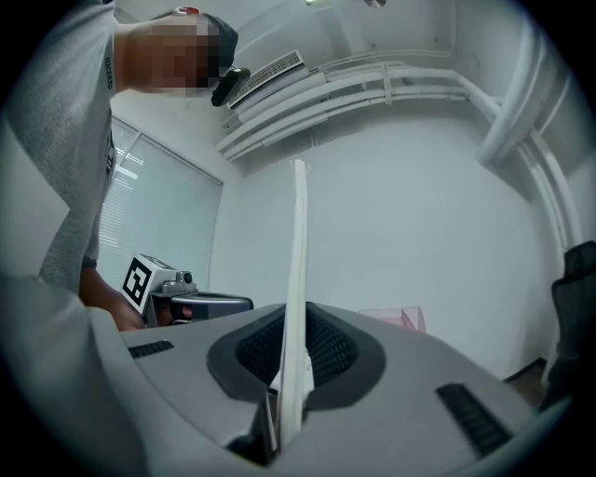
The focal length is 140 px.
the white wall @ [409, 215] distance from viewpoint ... 785mm
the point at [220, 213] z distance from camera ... 1402mm
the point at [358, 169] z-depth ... 1005mm
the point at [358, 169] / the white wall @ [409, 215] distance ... 521mm
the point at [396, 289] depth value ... 735mm
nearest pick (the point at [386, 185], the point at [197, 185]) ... the point at [386, 185]
